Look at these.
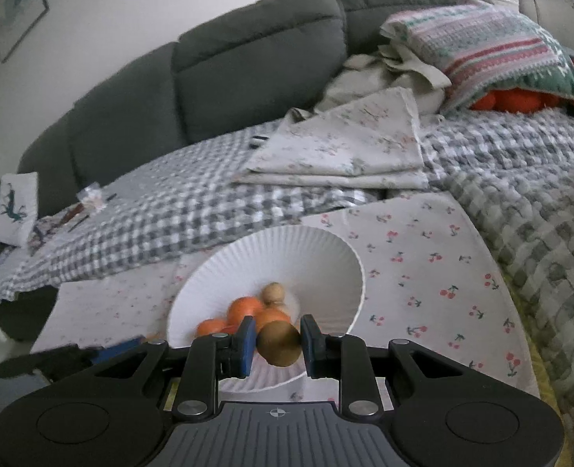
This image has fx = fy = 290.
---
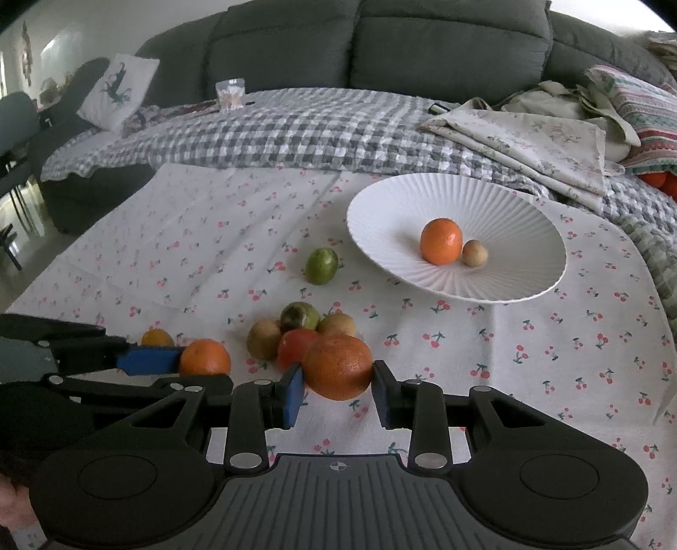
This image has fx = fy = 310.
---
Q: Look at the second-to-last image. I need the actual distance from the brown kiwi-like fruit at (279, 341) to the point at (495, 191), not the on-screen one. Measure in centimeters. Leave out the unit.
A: 29.5
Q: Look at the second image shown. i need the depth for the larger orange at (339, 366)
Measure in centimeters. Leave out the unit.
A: 12.8
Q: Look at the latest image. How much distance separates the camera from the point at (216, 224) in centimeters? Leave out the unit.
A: 37.5
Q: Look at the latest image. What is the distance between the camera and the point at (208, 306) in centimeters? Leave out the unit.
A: 26.4
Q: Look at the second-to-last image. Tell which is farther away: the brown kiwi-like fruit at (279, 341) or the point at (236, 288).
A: point at (236, 288)
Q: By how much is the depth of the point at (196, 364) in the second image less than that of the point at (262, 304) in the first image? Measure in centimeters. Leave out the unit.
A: 12.3
